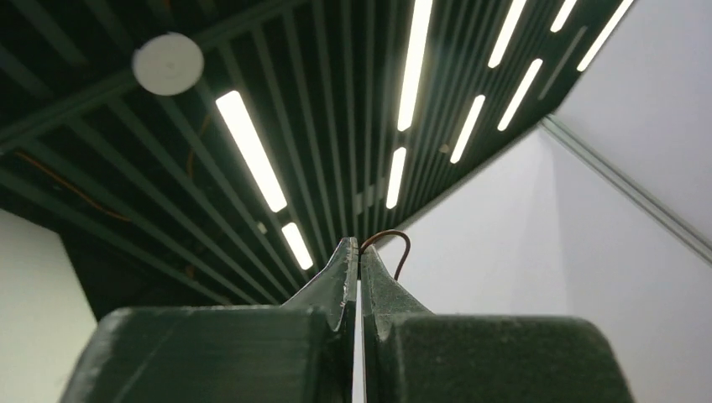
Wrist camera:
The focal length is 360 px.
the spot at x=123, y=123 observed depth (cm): 151
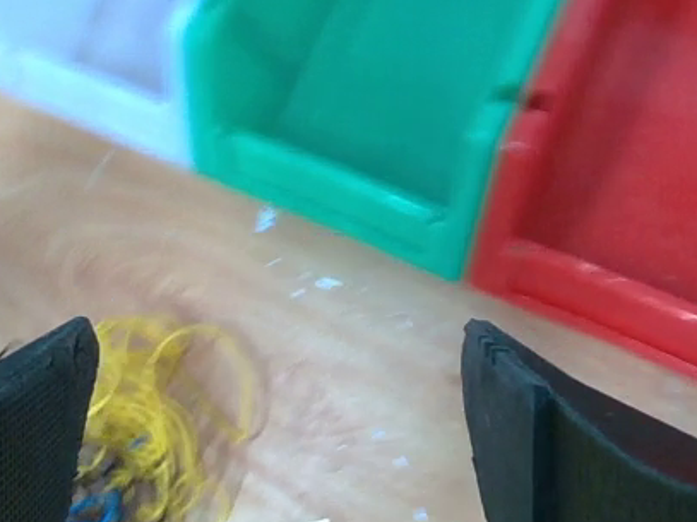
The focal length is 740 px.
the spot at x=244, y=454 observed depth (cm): 31
